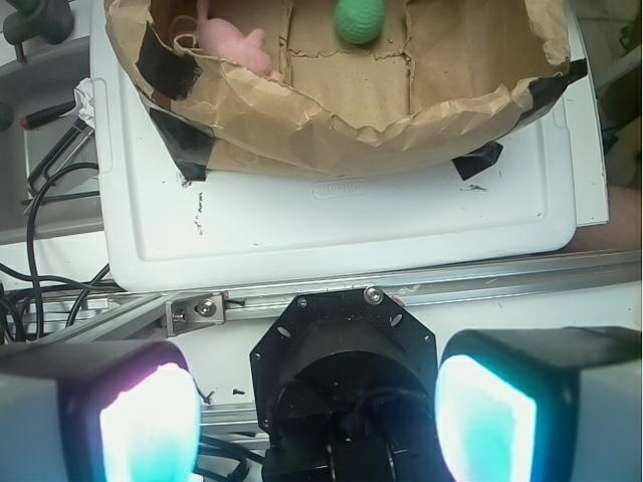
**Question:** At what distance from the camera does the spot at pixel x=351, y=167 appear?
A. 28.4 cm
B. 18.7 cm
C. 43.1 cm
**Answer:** B

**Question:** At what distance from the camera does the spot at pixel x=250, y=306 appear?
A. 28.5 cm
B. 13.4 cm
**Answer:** A

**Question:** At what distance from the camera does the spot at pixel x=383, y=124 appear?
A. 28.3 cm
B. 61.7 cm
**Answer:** A

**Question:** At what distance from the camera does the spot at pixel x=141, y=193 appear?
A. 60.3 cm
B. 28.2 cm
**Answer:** B

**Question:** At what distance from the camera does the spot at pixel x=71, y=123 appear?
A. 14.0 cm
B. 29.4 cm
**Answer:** B

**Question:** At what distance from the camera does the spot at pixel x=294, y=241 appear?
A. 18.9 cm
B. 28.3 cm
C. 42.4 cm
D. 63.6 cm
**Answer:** B

